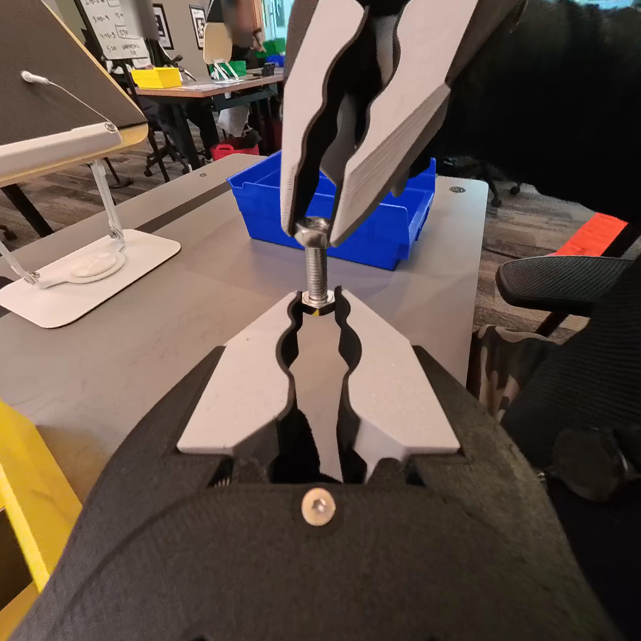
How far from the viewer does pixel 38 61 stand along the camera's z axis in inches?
13.01

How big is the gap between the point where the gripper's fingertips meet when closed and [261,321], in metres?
0.053

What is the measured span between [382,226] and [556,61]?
198 mm

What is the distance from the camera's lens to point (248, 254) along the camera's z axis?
1.493ft

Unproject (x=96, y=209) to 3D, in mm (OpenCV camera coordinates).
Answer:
(-1906, -948, 2290)

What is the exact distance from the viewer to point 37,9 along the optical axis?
346 millimetres

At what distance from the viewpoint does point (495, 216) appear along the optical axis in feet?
6.637

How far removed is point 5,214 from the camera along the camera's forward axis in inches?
88.66

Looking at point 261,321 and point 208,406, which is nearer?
point 208,406

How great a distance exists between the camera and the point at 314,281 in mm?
126

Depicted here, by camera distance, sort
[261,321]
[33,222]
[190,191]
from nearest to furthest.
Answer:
[261,321] < [190,191] < [33,222]

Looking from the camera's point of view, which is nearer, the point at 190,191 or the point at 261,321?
the point at 261,321

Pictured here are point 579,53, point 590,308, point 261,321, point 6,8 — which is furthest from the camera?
point 6,8

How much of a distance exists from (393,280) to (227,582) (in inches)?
15.24

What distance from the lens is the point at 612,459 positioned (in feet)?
0.436

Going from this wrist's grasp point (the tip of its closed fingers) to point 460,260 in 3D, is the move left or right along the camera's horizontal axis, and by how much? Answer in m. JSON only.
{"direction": "right", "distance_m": 0.221}

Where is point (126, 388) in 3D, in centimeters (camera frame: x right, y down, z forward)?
(-20.4, 7.2, 28.3)

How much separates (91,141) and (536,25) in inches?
17.88

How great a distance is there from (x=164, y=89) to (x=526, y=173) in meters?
2.681

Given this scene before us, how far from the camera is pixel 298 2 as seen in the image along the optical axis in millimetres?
118

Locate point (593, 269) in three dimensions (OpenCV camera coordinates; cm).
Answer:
(29.5, -5.5, 29.0)

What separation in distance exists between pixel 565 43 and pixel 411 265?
0.262 meters

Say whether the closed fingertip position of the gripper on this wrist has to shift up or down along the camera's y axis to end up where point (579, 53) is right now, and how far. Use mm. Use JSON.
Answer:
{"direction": "up", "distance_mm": 160}

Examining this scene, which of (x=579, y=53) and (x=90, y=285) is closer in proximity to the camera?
(x=579, y=53)

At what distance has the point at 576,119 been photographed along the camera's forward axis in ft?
0.645

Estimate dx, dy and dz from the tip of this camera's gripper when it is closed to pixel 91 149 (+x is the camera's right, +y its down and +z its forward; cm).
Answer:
(-29.0, -20.2, 18.9)

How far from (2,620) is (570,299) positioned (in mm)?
506
